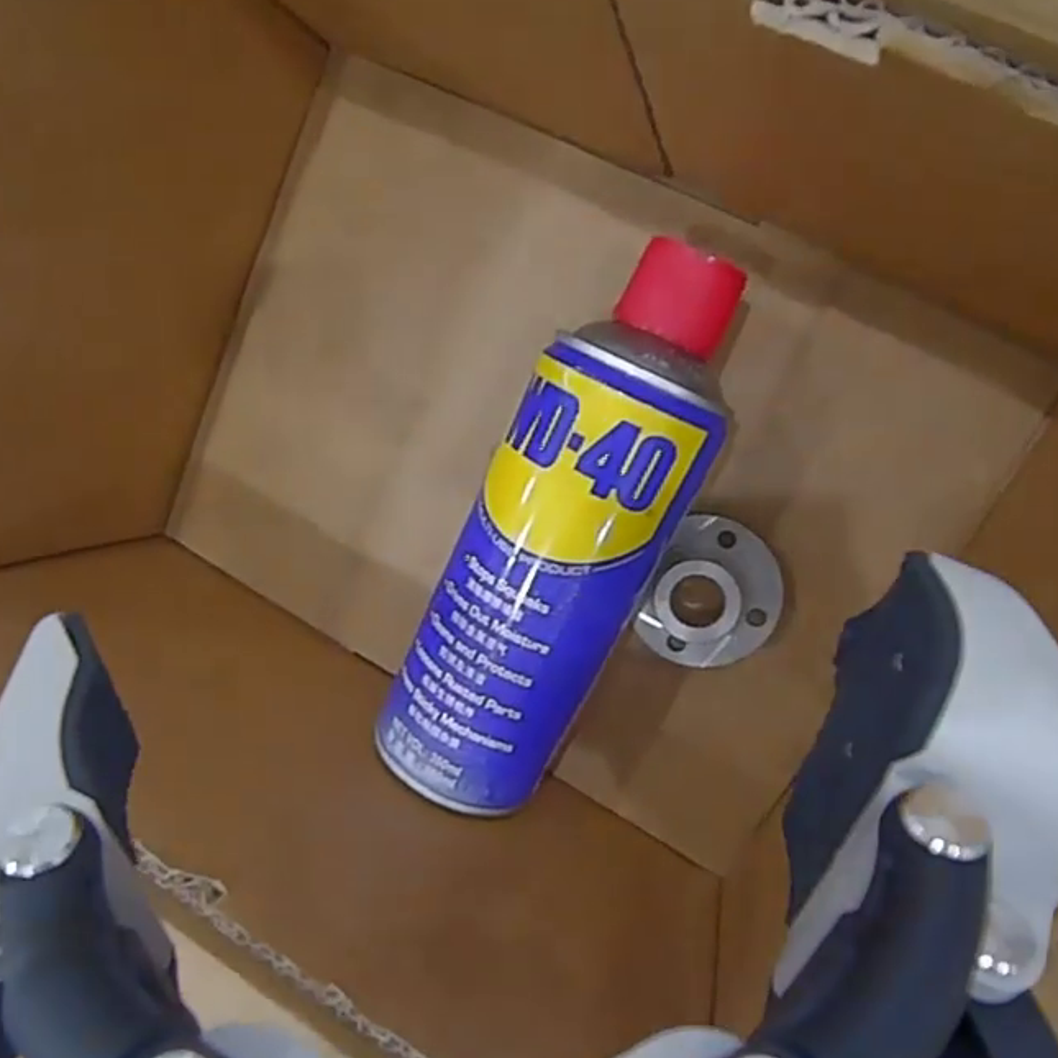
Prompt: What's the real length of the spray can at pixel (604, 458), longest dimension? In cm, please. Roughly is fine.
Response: 20 centimeters.

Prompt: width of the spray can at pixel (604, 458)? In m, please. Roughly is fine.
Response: 0.06 meters.

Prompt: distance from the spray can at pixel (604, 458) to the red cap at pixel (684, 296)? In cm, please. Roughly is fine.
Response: 6 centimeters.

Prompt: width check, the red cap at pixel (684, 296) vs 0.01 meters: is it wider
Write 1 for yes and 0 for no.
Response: 1

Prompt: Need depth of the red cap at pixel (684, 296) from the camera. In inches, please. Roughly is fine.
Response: 9 inches.

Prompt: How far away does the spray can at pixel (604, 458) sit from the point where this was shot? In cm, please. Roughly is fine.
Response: 23 centimeters.

